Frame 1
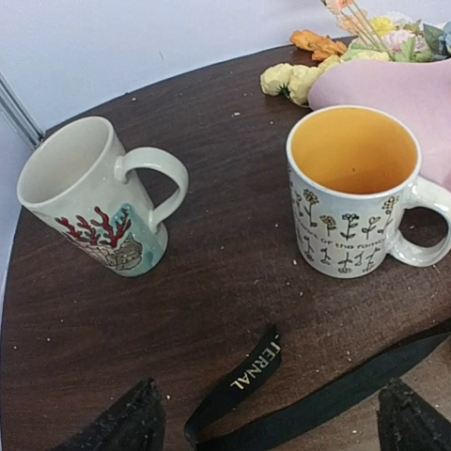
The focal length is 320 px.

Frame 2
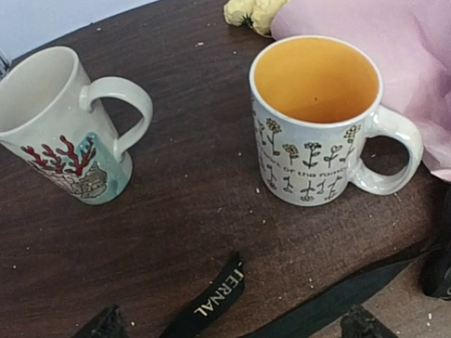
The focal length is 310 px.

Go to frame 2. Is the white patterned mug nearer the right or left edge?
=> right
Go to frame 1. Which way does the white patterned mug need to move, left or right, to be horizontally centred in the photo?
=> left
